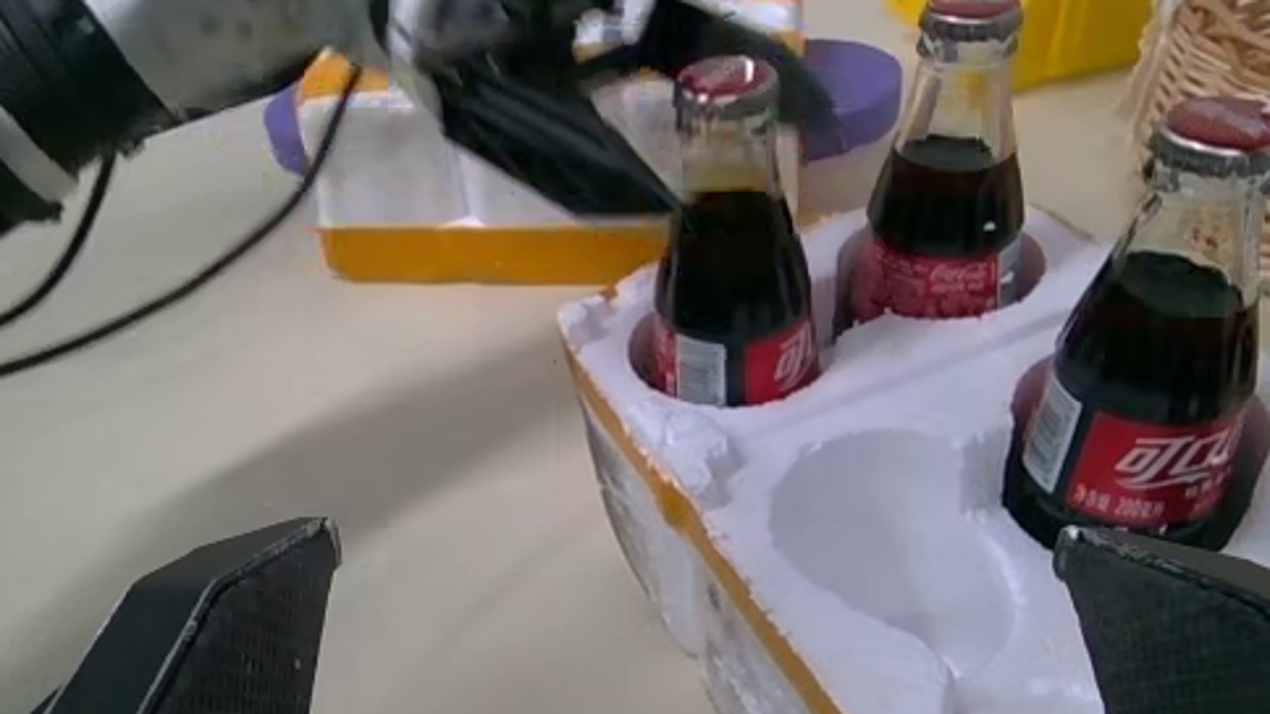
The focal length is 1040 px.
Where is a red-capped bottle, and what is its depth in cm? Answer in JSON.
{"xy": [733, 342], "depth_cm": 30.8}
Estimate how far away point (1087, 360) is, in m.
0.267
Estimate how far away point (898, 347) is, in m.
0.329
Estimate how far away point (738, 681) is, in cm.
30.5
